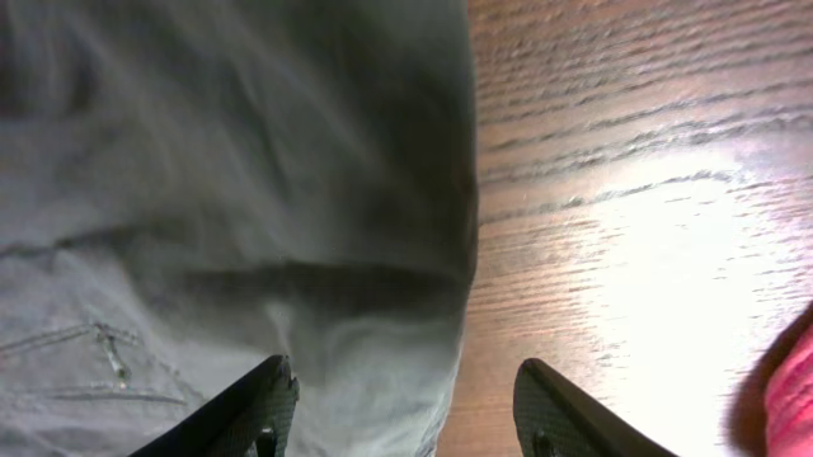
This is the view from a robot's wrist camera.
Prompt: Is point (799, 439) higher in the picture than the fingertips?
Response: No.

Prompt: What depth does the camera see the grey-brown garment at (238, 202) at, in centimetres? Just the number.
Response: 10.9

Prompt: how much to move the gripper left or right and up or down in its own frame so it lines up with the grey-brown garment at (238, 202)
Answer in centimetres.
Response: left: 4.4; up: 3.2

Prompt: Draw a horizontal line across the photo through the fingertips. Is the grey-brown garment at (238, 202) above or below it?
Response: Above.

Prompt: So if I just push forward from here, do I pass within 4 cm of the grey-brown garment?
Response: No.

